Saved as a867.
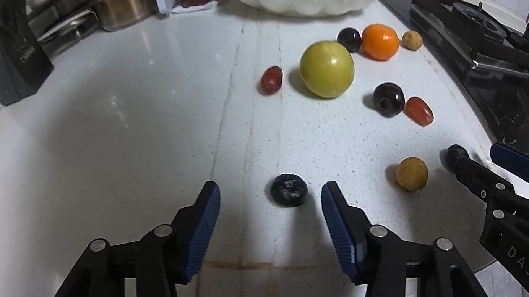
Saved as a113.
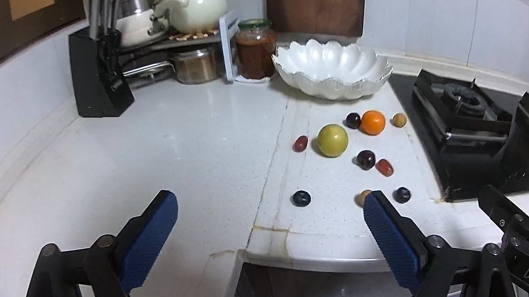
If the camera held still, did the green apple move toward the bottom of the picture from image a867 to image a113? Yes.
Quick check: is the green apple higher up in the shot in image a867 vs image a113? Yes.
